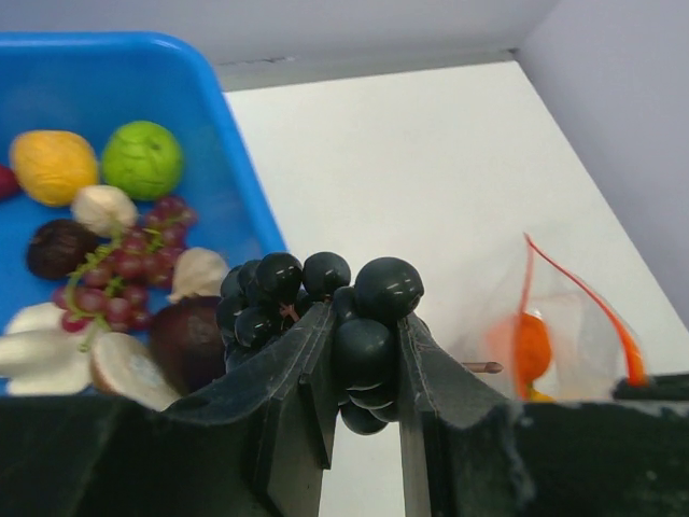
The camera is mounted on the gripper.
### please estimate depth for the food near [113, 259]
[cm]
37.9 cm

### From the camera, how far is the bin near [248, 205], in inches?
14.2 in

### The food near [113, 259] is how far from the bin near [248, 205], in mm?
116 mm

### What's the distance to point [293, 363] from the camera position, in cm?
9.5 cm

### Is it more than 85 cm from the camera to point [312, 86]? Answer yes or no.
no

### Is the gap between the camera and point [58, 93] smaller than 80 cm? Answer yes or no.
yes

